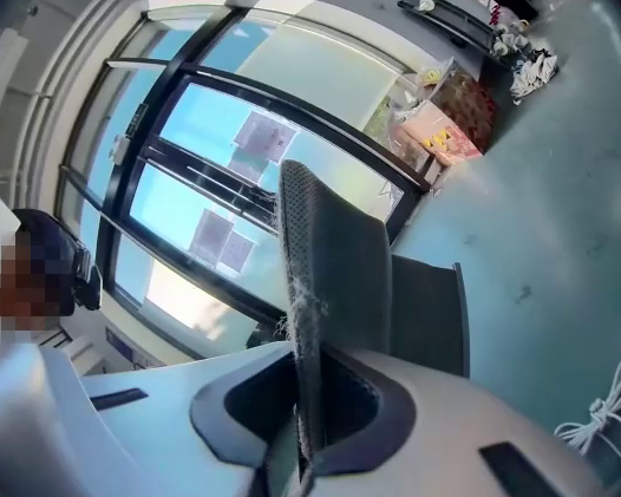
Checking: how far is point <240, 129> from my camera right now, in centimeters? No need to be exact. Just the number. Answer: 118
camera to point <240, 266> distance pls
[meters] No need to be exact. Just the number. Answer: 1.40
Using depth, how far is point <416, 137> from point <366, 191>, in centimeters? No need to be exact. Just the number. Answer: 56
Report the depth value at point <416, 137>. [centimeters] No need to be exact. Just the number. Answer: 106
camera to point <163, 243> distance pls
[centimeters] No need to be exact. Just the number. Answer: 133
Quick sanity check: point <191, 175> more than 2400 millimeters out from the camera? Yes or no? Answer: No.
